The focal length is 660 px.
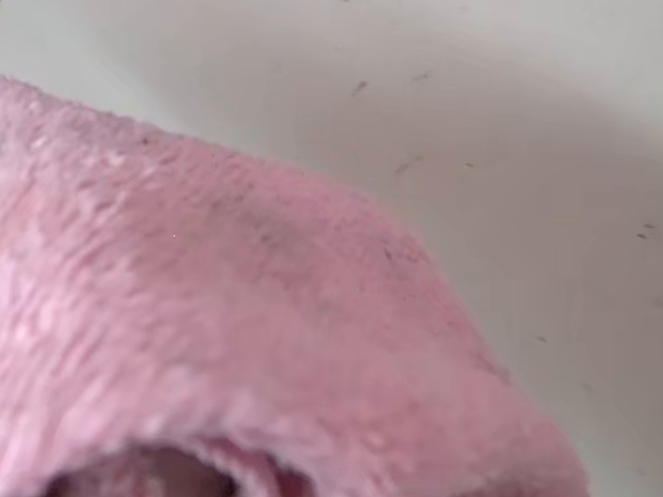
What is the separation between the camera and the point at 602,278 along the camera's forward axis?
1.040ft

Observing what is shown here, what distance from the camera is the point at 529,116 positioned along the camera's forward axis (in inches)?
13.80

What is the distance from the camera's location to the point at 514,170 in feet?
1.126

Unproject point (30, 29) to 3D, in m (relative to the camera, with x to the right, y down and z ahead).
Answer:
(-0.246, -0.167, 0.497)

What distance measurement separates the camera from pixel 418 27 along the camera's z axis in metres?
0.387

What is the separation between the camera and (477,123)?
358mm

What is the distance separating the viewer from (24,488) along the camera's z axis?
0.068 metres

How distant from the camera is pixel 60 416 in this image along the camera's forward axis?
0.070m

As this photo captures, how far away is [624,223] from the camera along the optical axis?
321 millimetres

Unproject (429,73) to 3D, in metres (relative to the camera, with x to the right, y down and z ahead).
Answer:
(0.052, -0.093, 0.375)

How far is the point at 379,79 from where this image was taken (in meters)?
0.383
